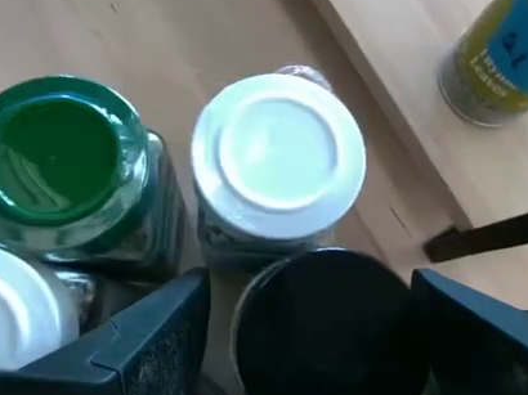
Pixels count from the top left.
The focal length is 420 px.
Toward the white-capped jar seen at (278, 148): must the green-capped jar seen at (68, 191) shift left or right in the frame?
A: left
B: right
B: right
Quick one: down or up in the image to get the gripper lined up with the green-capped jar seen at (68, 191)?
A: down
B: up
B: up
